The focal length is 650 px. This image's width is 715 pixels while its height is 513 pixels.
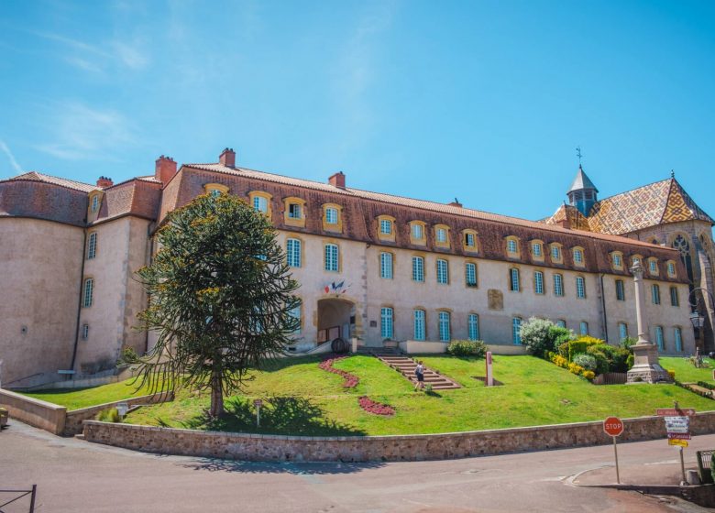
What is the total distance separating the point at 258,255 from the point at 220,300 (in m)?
2.56

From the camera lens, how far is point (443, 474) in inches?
685

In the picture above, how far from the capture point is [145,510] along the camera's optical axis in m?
13.2

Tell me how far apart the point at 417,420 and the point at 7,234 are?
23742 millimetres

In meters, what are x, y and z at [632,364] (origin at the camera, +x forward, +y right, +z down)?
(33.78, 14.31, 5.61)

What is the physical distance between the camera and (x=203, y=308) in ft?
69.4

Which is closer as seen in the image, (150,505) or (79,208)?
(150,505)

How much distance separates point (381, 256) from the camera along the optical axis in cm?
3672

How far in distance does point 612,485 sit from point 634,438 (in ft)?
26.4

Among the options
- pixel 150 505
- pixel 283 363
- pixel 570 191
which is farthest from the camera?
pixel 570 191

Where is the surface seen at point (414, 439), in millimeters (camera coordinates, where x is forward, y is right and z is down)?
(19609, 1733, 5532)

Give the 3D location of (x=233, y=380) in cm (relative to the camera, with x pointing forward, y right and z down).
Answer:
(2188, -419, 419)

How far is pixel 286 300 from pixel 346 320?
12363 mm

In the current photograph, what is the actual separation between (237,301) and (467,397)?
940cm

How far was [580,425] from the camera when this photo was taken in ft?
72.3

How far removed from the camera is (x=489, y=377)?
27984 millimetres

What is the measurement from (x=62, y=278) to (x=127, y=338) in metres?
5.51

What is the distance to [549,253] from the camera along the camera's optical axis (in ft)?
143

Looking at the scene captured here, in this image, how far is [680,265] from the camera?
50.7m

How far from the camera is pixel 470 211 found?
46031mm

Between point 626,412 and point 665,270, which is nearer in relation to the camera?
point 626,412

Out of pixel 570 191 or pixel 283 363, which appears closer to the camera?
pixel 283 363

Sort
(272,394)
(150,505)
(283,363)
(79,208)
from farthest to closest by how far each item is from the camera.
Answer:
(79,208)
(283,363)
(272,394)
(150,505)
